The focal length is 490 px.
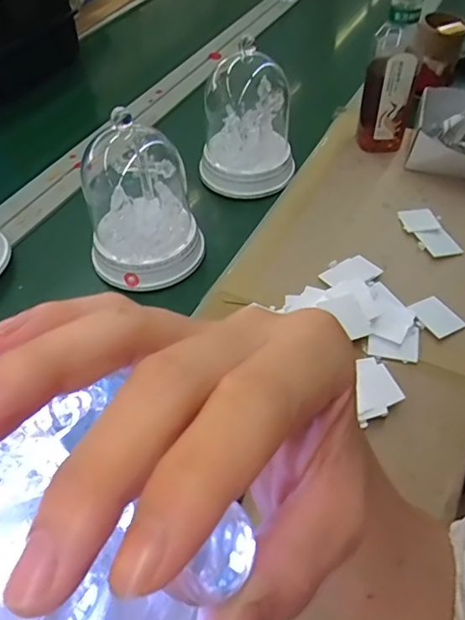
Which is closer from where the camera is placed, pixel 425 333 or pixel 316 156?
pixel 425 333

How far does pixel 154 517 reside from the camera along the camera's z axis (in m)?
0.093

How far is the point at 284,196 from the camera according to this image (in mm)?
778

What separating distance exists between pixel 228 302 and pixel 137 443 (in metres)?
0.519

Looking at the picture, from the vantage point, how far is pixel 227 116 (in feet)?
2.405

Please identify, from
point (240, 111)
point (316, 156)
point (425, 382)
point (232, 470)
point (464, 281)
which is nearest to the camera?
point (232, 470)

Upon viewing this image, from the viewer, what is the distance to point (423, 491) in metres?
0.464

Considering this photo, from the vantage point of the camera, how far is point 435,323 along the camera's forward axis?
58.1 centimetres

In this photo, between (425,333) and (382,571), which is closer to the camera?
(382,571)

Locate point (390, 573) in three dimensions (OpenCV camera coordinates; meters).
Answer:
(0.084, 0.140, 0.260)

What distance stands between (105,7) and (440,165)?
3.833 feet

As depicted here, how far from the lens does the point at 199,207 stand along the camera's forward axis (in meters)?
0.845

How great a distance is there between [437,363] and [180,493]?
1.697 ft

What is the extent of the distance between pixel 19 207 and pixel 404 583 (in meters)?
0.739

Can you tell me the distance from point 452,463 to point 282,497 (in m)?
0.389

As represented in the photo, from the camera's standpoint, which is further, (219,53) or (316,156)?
(219,53)

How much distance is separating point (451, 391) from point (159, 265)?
0.379 m

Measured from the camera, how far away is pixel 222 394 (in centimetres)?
11.5

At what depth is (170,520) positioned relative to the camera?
3.64 inches

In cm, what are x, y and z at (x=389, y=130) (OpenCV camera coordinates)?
(25.7, -29.4, 80.9)

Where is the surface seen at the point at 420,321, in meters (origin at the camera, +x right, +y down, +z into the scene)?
(0.222, 0.013, 0.579)

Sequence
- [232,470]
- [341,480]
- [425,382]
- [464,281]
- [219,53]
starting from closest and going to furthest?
[232,470]
[341,480]
[425,382]
[464,281]
[219,53]

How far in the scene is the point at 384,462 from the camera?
47.7cm
